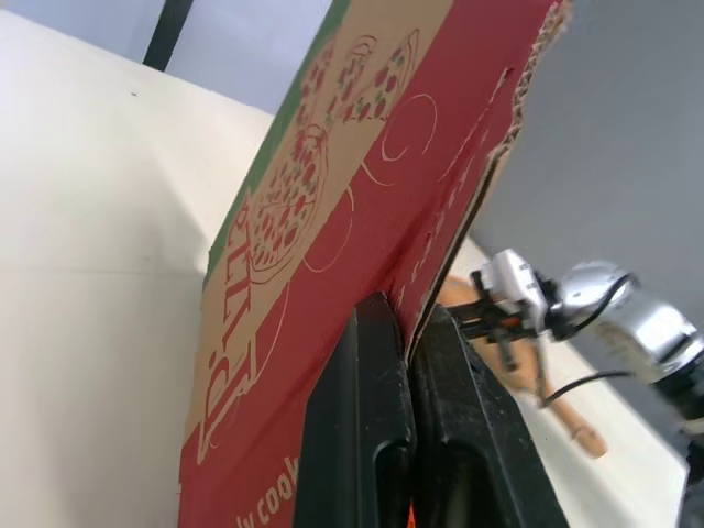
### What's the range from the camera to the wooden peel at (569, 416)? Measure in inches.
19.5in

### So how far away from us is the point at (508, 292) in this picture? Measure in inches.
15.3in

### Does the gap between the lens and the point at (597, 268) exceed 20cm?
Yes

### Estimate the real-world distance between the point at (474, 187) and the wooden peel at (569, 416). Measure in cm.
51.7cm

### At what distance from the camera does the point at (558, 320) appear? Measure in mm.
397mm

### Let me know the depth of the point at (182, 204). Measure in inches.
16.0in

